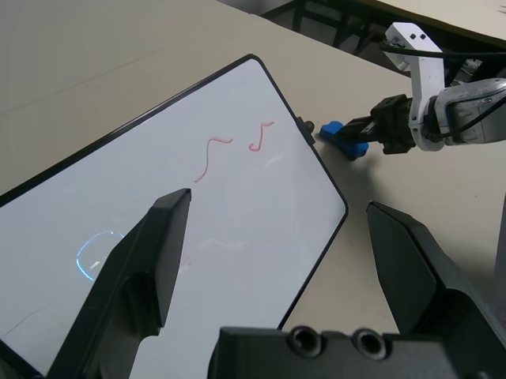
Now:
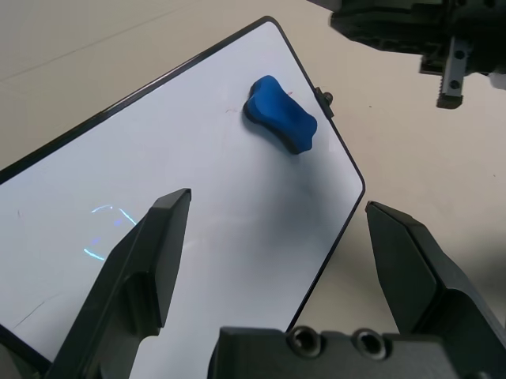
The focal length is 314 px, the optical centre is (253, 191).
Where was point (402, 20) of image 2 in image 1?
moved
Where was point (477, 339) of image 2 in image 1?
on the gripper
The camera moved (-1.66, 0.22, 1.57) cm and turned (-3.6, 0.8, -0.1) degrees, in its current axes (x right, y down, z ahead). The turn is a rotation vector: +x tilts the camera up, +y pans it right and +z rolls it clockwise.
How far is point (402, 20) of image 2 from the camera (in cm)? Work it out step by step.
Match in image 1: it moved, so can't triangulate
Depth by eye ~ 21.8 cm
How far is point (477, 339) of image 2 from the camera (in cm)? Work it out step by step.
Match in image 1: it moves with the camera, so can't triangulate
Depth by eye ~ 7.1 cm
